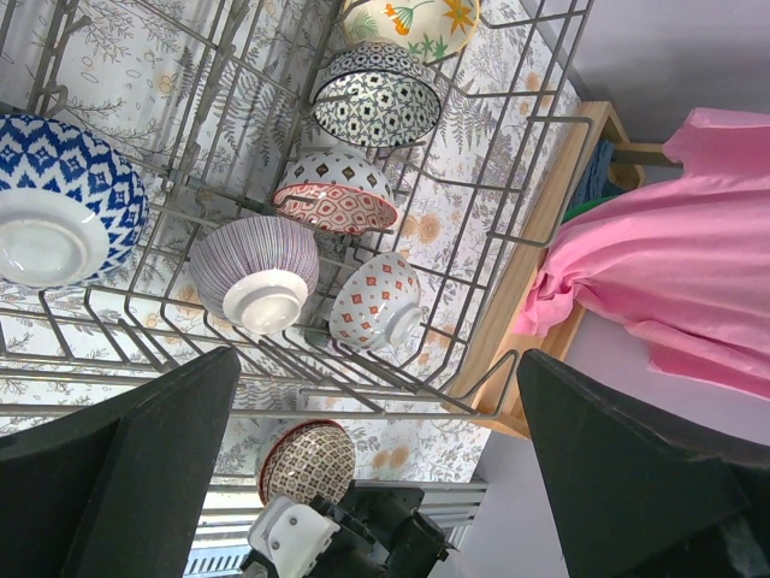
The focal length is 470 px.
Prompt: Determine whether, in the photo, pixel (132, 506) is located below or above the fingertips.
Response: Below.

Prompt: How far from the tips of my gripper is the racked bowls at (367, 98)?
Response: Approx. 34.7 centimetres.

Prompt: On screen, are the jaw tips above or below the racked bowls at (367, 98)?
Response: Below.

